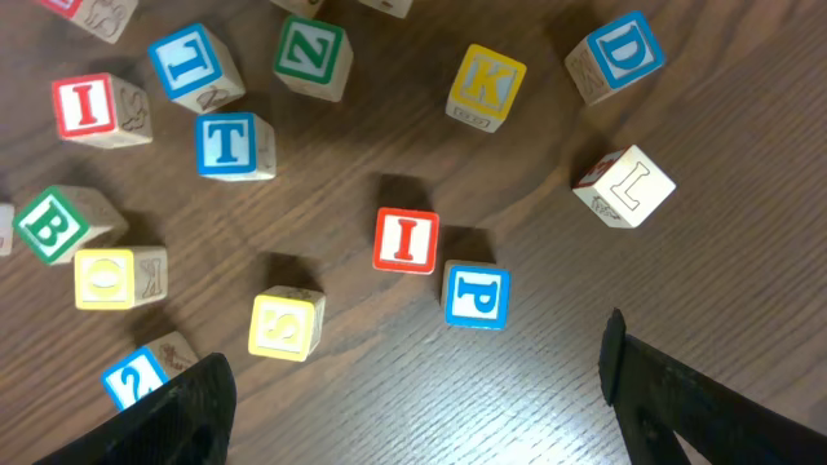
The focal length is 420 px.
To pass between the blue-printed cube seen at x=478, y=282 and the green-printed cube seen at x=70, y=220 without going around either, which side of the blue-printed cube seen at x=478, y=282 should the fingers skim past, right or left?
left

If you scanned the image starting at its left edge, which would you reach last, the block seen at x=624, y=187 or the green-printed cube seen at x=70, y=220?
the block

